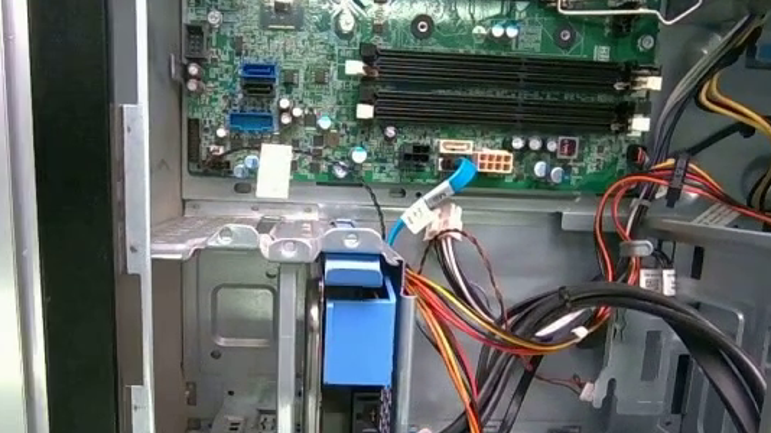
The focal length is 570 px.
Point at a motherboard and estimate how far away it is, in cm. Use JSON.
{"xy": [394, 46], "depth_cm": 29.4}
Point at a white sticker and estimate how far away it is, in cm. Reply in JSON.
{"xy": [273, 182], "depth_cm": 24.2}
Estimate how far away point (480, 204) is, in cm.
32.1
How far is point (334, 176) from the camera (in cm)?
30.5
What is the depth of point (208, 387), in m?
0.334
